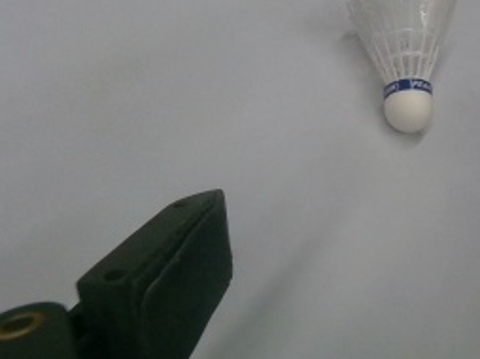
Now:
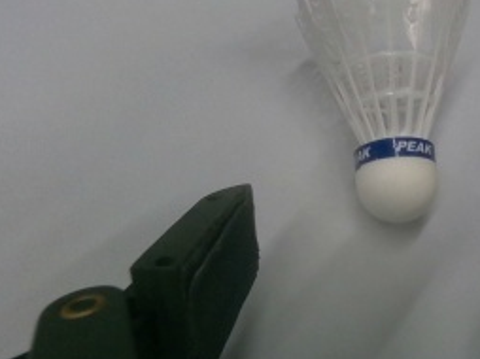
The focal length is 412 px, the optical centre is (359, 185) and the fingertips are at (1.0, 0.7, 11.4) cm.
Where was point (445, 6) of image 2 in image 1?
[442, 4]
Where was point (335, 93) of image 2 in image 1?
[371, 53]
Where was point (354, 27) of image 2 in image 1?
[390, 12]
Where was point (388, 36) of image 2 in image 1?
[410, 19]
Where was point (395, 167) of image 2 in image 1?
[410, 95]
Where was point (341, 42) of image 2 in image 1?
[381, 21]
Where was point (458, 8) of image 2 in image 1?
[450, 6]
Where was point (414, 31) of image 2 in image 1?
[425, 17]
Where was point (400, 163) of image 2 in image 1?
[412, 93]
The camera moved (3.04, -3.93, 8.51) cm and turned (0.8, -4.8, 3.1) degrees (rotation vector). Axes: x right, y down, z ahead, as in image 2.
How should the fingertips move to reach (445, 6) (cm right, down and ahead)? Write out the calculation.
In image 1: (442, 4)
Lens distortion: small
With the camera's turn undone = (442, 4) rotated by (-0.8, 4.8, -3.1) degrees = (468, 2)
Disparity in x = 468 - 445 = 23 px
Pixels from centre = 468 - 359 = 109 px
Depth = (focal length · move right - pixels from centre · move ahead) / disparity = (412 · 3.04 - 109 · 8.51) / 23 = (1252.48 - 927.59) / 23 = 324.89 / 23 = 14.1 cm
Right of the camera = (x - centre x) · depth / focal length = (445 - 359) · 14.1 / 412 = 2.9 cm
Down from the camera = (y - centre y) · depth / focal length = (6 - 185) · 14.1 / 412 = -6.1 cm
Offset = (right, down, depth) - fingertips = (2.9, -6.1, 14.1) - (1.0, 0.7, 11.4) = (1.9, -6.8, 2.7) cm
Between the fingers? no
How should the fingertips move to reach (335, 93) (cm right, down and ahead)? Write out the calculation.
In image 1: (371, 53)
Lens distortion: small
With the camera's turn undone = (371, 53) rotated by (-0.8, 4.8, -3.1) degrees = (399, 57)
Disparity in x = 399 - 335 = 64 px
Pixels from centre = 399 - 359 = 40 px
Depth = (focal length · move right - pixels from centre · move ahead) / disparity = (412 · 3.04 - 40 · 8.51) / 64 = (1252.48 - 340.4) / 64 = 912.08 / 64 = 14.3 cm
Right of the camera = (x - centre x) · depth / focal length = (335 - 359) · 14.3 / 412 = -0.8 cm
Down from the camera = (y - centre y) · depth / focal length = (93 - 185) · 14.3 / 412 = -3.2 cm
Offset = (right, down, depth) - fingertips = (-0.8, -3.2, 14.3) - (1.0, 0.7, 11.4) = (-1.8, -3.9, 2.9) cm
Between the fingers? no
